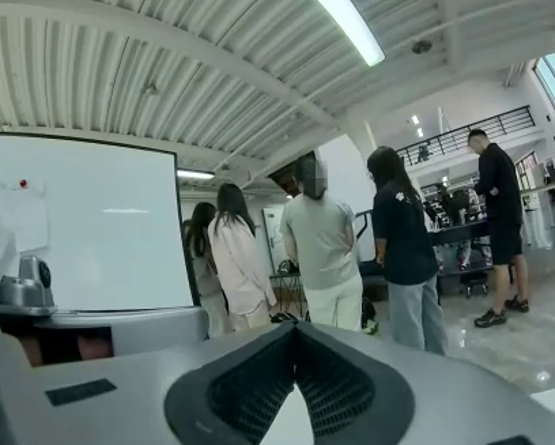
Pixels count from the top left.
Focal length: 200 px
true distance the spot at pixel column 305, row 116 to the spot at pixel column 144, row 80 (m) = 2.1
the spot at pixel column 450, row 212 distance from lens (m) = 2.3
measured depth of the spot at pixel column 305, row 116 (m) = 2.8
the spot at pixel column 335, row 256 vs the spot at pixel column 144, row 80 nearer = spot at pixel column 335, row 256
